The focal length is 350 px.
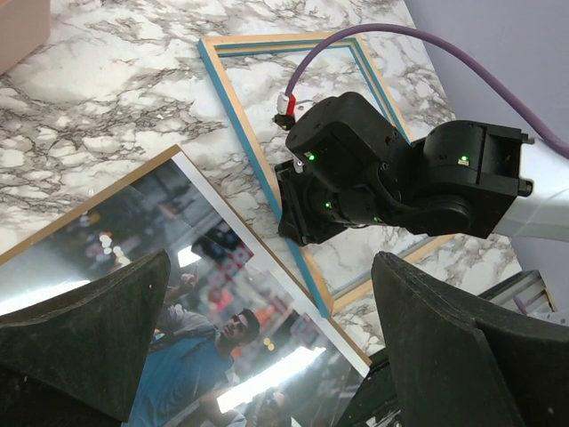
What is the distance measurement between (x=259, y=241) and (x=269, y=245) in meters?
0.018

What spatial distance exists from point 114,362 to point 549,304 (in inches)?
34.85

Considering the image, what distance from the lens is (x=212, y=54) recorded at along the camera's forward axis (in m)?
0.513

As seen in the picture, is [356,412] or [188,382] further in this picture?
[356,412]

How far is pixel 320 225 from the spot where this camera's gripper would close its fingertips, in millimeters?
251

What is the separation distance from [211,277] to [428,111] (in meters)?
0.589

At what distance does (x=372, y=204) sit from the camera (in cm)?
29.7

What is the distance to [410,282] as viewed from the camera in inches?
4.19

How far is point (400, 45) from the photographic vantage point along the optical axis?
0.766 meters

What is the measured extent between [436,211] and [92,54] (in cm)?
45.8

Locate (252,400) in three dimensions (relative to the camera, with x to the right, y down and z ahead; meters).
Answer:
(-0.041, 0.214, 0.405)

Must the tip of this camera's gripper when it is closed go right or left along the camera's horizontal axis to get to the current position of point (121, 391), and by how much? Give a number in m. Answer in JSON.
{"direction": "left", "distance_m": 0.045}

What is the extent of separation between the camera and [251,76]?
0.551 m

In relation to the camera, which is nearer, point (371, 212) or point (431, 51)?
point (371, 212)

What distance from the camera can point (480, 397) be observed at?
6.9 cm

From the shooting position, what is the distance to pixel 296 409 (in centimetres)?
42.3

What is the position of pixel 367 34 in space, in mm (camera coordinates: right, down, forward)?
(169, -384, 724)

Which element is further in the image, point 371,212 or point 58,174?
point 58,174

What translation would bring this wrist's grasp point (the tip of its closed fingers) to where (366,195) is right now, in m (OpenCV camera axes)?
(0.075, -0.038, 0.150)

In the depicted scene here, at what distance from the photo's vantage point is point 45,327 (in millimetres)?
73

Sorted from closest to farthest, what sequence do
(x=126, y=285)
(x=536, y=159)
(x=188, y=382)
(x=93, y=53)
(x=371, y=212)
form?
(x=126, y=285) < (x=536, y=159) < (x=371, y=212) < (x=188, y=382) < (x=93, y=53)

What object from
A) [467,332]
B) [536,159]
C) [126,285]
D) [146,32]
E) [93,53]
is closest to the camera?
[467,332]

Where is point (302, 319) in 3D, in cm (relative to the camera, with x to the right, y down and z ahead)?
(2.1, 13.5, 46.3)

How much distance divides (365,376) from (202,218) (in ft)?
1.033

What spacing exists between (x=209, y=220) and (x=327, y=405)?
28.1 centimetres

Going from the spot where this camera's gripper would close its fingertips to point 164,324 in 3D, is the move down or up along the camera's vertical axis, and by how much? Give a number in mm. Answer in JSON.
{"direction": "down", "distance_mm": 100}

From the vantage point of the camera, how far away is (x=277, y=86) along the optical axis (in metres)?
0.570
